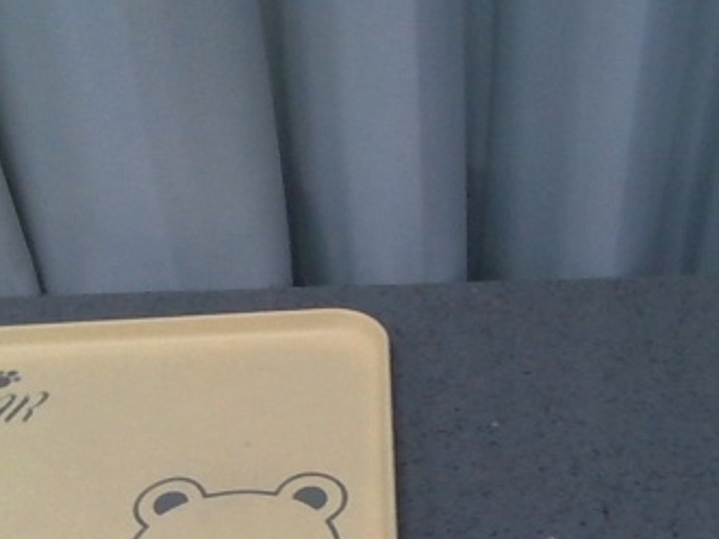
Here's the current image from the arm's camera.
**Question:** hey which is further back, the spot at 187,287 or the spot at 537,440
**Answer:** spot at 187,287

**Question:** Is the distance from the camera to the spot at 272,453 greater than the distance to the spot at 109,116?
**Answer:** no

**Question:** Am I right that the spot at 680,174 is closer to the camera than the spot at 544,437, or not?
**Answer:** no

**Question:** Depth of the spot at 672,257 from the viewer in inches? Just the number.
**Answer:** 22.0

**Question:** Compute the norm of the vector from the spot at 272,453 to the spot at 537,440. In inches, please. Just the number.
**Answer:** 5.0

